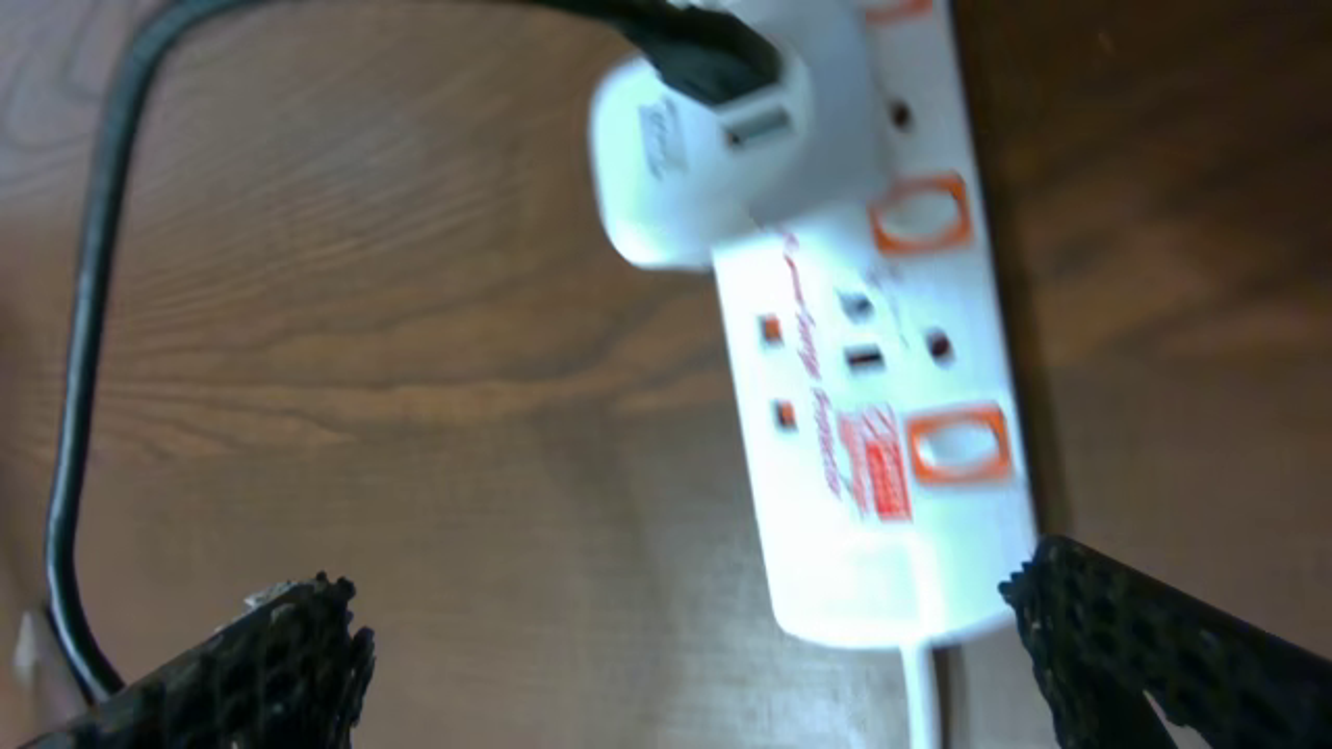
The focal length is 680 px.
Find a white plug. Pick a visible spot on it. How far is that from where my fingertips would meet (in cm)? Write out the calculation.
Where the fingertips would meet: pixel (658, 619), depth ≈ 9.5 cm
White plug: pixel (710, 173), depth ≈ 14.3 cm
Ahead = object depth - fingertip depth = 14.3 - 9.5 = 4.8 cm
Right of the fingertips ≈ 1.1 cm
Down from the fingertips ≈ -7.7 cm
Total distance = √(ahead² + right² + down²) = √(4.8² + 1.1² + (-7.7)²) = 9.1 cm
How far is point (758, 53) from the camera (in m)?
0.125
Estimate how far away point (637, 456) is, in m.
0.228
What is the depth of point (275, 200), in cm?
31.9
